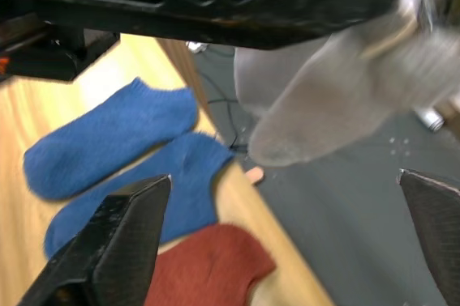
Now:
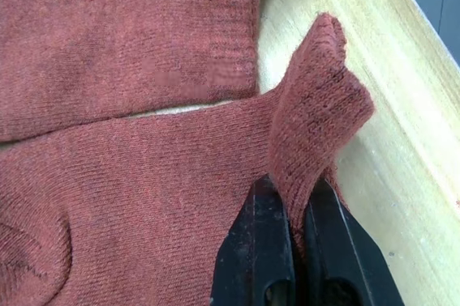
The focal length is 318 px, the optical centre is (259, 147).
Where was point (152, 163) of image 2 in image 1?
out of view
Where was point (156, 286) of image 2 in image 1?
out of view
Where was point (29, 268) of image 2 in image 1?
out of view
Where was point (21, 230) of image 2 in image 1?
out of view
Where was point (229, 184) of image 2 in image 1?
out of view
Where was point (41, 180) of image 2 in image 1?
out of view
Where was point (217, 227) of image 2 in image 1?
out of view
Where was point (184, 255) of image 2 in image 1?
out of view
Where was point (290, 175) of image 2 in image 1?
out of view
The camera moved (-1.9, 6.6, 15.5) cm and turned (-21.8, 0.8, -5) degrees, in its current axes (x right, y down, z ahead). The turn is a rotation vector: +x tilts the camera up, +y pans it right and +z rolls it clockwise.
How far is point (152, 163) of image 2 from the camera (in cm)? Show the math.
In image 1: out of view, so can't triangulate
Depth by eye ≈ 10.6 cm
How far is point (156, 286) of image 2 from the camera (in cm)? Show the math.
In image 1: out of view, so can't triangulate
Depth by eye ≈ 9.7 cm
